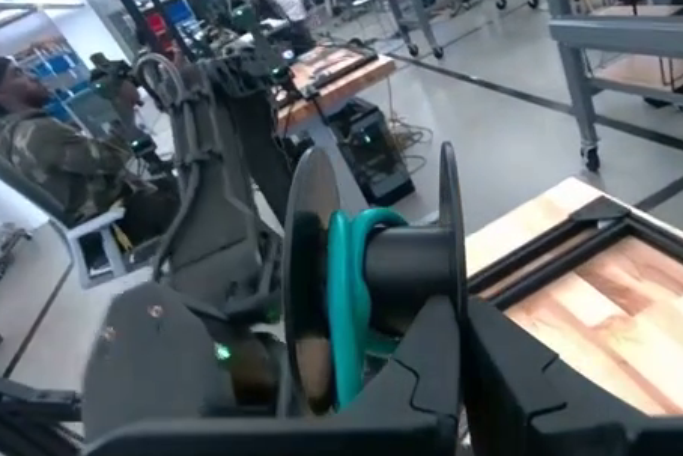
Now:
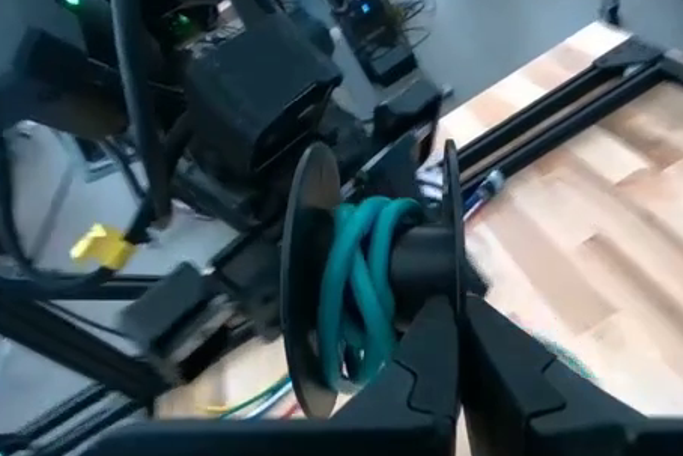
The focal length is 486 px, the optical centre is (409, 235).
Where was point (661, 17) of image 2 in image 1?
[634, 158]
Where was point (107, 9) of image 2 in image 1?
moved
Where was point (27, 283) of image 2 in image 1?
[50, 406]
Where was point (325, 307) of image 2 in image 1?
moved
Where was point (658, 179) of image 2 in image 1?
[628, 326]
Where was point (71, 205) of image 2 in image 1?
[61, 307]
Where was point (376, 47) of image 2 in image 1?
[376, 172]
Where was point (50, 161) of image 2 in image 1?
[47, 266]
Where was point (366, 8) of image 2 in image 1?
[368, 138]
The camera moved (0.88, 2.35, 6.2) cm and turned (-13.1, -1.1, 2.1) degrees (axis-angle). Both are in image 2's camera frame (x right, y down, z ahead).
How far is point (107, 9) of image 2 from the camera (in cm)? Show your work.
In image 1: it moved, so can't triangulate
Depth ≈ 18.5 cm
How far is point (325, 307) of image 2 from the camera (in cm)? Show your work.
In image 1: it moved, so can't triangulate
Depth ≈ 11.6 cm
